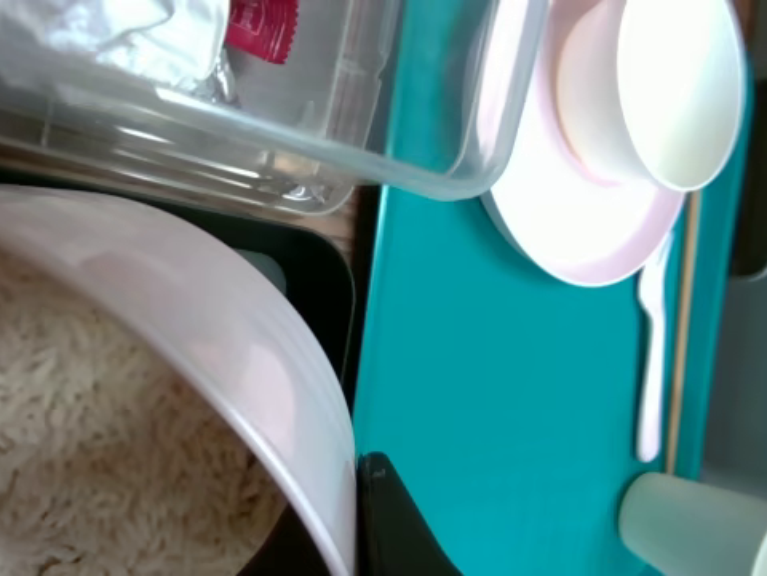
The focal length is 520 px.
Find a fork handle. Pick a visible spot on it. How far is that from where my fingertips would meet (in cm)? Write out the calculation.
Where the fingertips would meet: at (348, 474), depth ≈ 9.5 cm
Fork handle: at (651, 405), depth ≈ 35.4 cm
Ahead = object depth − fingertip depth = 35.4 − 9.5 = 25.9 cm
Right of the fingertips ≈ 20.5 cm
Down from the fingertips ≈ 4.5 cm
Distance = √(ahead² + right² + down²) = √(25.9² + 20.5² + 4.5²) = 33.3 cm
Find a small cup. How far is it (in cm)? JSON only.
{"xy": [651, 66], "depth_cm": 27.6}
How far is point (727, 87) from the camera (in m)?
0.292
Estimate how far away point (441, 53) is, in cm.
24.9
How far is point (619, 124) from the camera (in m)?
0.254
